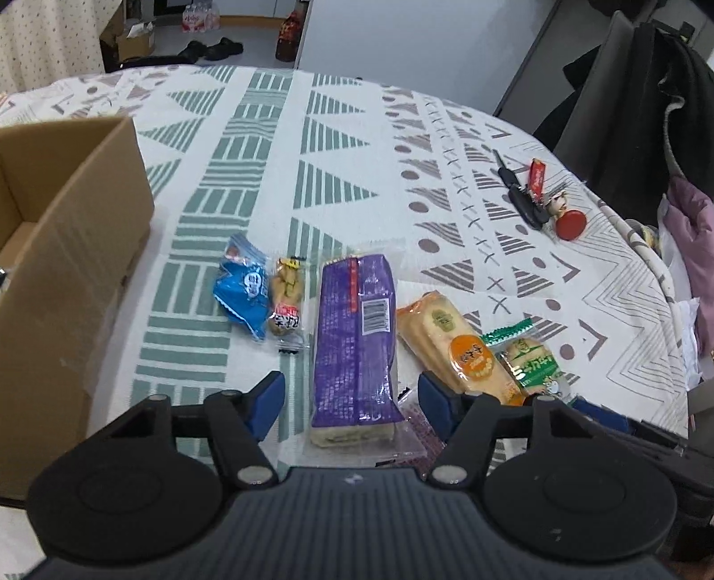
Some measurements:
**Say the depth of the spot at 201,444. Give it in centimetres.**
roughly 14.7 centimetres

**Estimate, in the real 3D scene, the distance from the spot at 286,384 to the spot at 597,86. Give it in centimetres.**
roughly 67.5 centimetres

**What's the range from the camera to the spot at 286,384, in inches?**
roughly 7.2 inches

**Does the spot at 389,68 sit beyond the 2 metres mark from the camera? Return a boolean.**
false

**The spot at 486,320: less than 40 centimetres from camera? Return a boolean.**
true

